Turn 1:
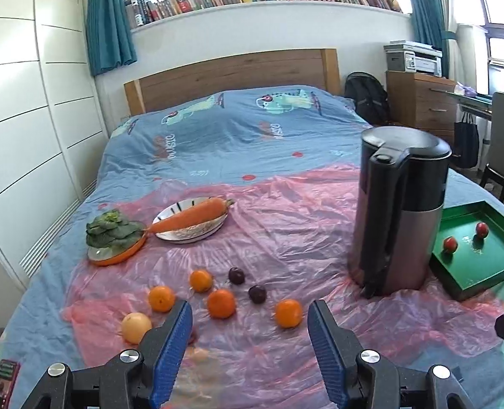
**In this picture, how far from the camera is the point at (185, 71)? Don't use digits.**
sixty-four inches

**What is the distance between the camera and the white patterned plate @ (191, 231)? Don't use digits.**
twenty-three inches

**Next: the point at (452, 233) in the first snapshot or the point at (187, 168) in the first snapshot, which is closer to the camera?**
the point at (452, 233) in the first snapshot

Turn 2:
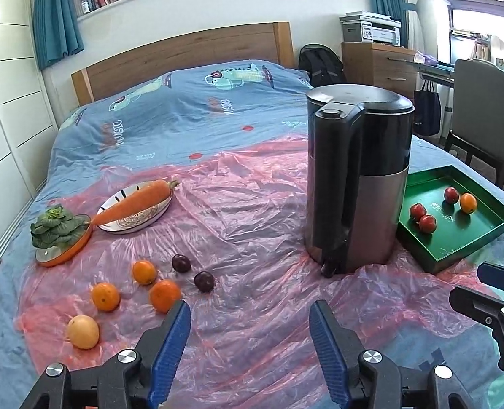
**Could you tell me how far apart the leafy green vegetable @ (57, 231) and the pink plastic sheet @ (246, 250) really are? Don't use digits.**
sixteen inches

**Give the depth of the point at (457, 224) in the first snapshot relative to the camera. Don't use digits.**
eighteen inches

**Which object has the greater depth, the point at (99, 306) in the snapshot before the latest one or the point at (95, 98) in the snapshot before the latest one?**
the point at (95, 98) in the snapshot before the latest one

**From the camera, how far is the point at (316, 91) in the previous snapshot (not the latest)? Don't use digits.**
fifty-eight inches

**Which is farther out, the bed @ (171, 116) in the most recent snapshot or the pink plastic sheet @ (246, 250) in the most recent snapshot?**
the bed

